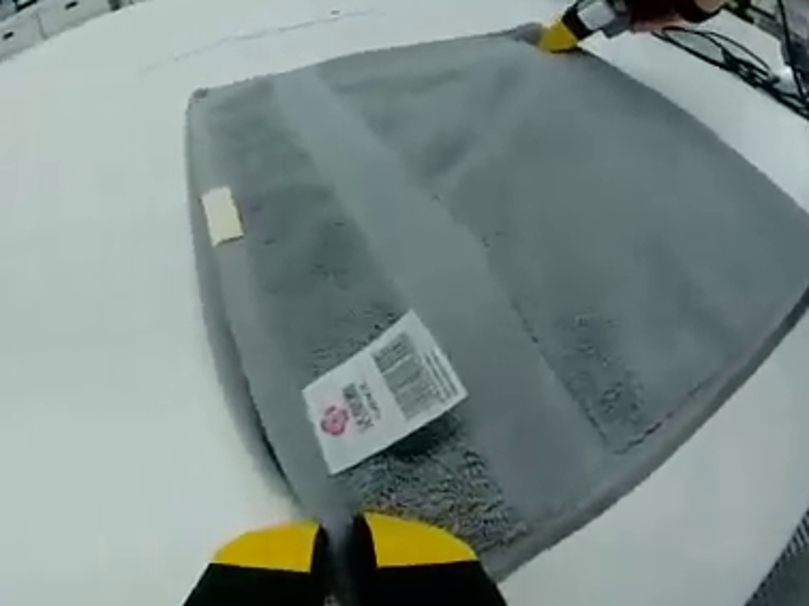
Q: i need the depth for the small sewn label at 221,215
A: 20.5 centimetres
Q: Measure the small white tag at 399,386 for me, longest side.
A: 4.6 centimetres
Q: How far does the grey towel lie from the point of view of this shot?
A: 17.4 centimetres
